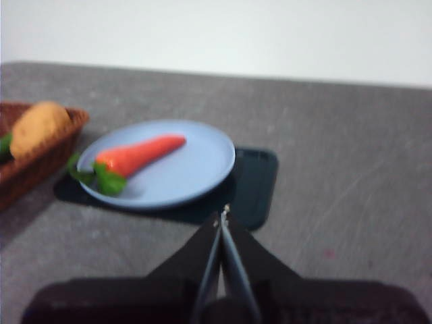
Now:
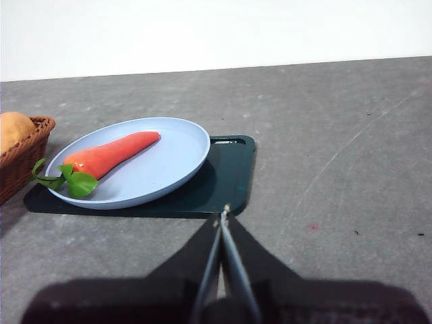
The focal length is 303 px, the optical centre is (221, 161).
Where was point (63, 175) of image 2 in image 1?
[96, 172]
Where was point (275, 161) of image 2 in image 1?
[296, 180]
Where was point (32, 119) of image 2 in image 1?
[67, 110]
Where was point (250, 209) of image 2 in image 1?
[268, 227]
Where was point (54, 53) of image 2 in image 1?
[88, 41]
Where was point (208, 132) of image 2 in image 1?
[233, 142]
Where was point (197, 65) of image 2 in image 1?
[225, 70]
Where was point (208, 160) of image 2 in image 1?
[231, 173]
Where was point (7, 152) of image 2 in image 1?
[44, 143]
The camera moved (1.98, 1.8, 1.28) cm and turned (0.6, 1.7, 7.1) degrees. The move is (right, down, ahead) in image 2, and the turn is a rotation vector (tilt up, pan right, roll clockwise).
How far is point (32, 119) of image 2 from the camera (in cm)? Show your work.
Same point in image 1: (67, 110)
Lens distortion: small
With the camera's turn undone = (67, 110) rotated by (-0.6, -1.7, -7.1) degrees = (51, 133)
Disparity in x = 51 − 32 = 19 px
Pixels from centre = 51 − 221 = -170 px
Depth = (focal length × move right − pixels from centre × move ahead) ÷ disparity = (303 × 1.98 − (-170) × 1.28) ÷ 19 = (599.94 − (-217.6)) ÷ 19 = 817.54 ÷ 19 = 43.0 cm
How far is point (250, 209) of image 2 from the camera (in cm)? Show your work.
Same point in image 1: (268, 227)
Lens distortion: small
With the camera's turn undone = (268, 227) rotated by (-0.6, -1.7, -7.1) degrees = (267, 224)
Disparity in x = 267 − 250 = 17 px
Pixels from centre = 267 − 221 = 46 px
Depth = (focal length × move right − pixels from centre × move ahead) ÷ disparity = (303 × 1.98 − 46 × 1.28) ÷ 17 = (599.94 − 58.88) ÷ 17 = 541.06 ÷ 17 = 31.8 cm
